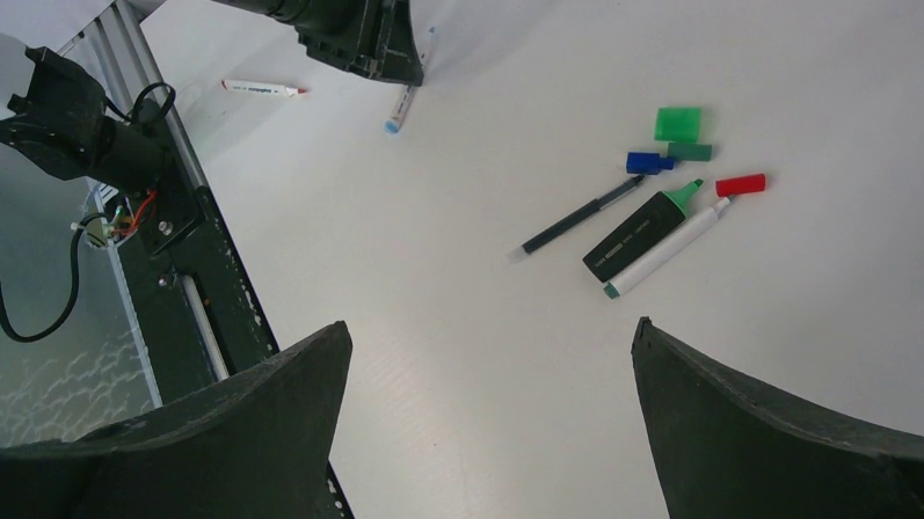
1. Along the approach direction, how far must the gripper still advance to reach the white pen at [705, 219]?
0.165 m
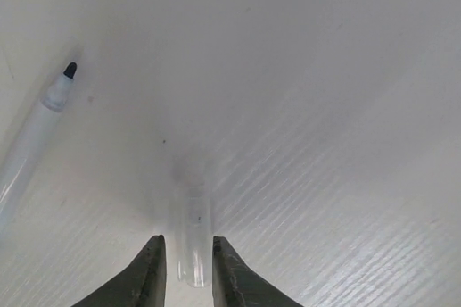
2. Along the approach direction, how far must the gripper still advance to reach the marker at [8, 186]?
0.018 m
